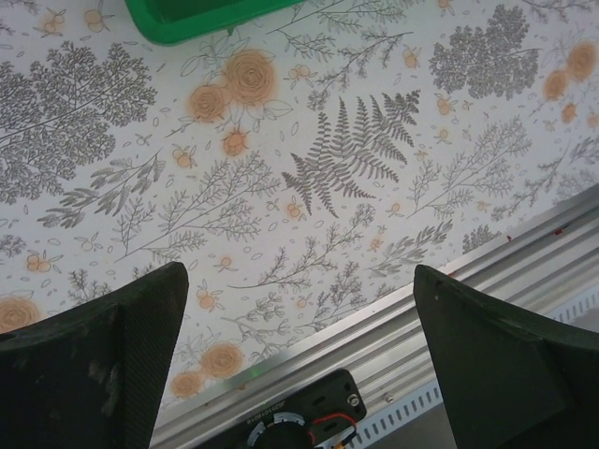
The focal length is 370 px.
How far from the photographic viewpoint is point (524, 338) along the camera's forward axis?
8.0cm

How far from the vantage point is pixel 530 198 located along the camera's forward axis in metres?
0.42

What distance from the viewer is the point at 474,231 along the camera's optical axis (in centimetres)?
41.0

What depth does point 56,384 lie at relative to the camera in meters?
0.07

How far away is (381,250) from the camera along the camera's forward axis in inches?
15.04

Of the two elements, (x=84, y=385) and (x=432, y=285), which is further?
(x=432, y=285)

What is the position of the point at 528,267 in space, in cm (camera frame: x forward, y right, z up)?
(44.7, 28.6, -5.3)

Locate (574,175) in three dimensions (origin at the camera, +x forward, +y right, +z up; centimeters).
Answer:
(43.1, 33.1, 5.9)

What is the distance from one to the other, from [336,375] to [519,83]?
367mm

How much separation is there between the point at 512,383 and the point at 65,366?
0.10 m

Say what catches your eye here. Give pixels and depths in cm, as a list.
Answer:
- ribbed aluminium rail [525, 271]: 44.7 cm
- black mounting block [299, 430]: 37.0 cm

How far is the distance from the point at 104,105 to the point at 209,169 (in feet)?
0.31

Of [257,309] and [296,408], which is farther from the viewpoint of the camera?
[296,408]

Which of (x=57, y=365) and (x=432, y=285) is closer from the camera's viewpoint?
(x=57, y=365)

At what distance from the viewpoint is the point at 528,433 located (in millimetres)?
80

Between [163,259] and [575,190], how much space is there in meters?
0.47

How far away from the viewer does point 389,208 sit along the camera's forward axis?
0.37m

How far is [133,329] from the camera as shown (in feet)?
0.32
